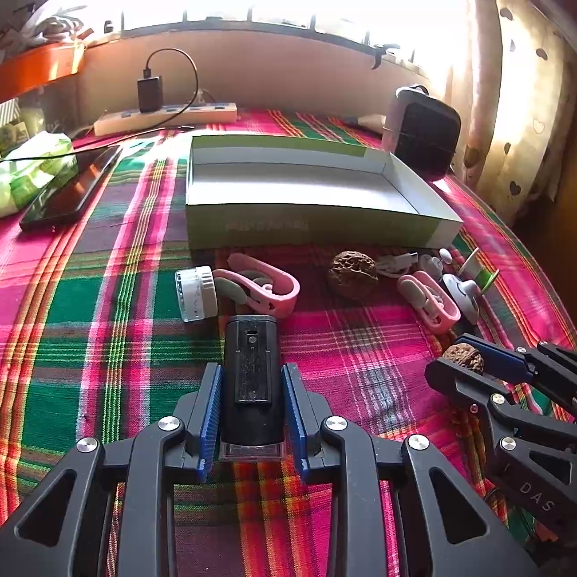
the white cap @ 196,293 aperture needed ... 0.7 in.
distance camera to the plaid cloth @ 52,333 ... 5.2 in.
